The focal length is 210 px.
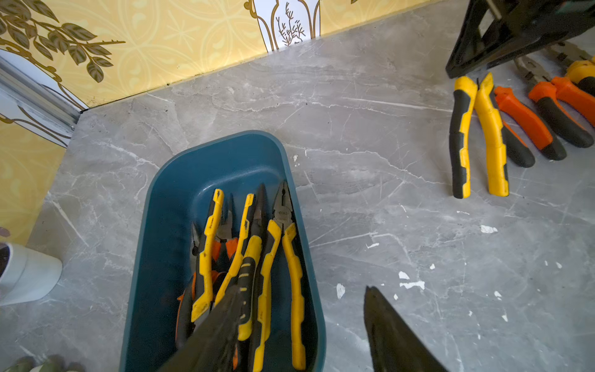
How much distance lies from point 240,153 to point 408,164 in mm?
220

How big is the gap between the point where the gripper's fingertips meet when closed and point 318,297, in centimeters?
7.5

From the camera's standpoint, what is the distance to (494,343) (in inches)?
7.06

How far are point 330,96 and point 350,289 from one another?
0.269 meters

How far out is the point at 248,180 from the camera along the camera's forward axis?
0.293 metres

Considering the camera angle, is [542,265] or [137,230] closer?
[542,265]

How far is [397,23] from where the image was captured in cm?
40.1

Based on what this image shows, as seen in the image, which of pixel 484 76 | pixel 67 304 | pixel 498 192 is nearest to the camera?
pixel 484 76

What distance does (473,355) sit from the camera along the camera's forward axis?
0.584 ft

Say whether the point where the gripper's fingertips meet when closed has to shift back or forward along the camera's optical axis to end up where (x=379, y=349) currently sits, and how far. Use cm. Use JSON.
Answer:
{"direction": "back", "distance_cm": 1.7}

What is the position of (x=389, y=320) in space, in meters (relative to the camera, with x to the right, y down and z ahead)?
(0.031, 0.045, 0.071)

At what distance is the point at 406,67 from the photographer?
34.3 cm

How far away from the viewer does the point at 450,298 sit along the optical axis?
0.198 m

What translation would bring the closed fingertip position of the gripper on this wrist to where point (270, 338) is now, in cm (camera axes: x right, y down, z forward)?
(-2.9, 9.7, 11.0)

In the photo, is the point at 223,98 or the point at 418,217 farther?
the point at 223,98

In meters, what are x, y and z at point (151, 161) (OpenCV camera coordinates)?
(-0.249, -0.028, 0.348)

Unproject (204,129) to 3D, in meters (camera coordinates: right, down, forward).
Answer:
(-0.166, -0.082, 0.362)

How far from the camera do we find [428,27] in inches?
14.92

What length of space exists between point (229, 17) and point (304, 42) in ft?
0.491

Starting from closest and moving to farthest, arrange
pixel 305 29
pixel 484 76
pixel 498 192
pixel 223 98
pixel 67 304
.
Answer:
pixel 484 76
pixel 498 192
pixel 67 304
pixel 223 98
pixel 305 29

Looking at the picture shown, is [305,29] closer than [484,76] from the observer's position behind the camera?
No

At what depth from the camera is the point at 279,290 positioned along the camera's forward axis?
0.737 feet

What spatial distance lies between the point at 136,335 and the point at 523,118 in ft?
1.526

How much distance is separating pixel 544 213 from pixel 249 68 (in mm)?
477

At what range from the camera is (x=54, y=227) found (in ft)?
1.058

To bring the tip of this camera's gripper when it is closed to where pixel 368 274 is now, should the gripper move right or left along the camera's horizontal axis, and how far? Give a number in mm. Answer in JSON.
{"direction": "right", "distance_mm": 72}

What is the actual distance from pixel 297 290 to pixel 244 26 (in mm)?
452
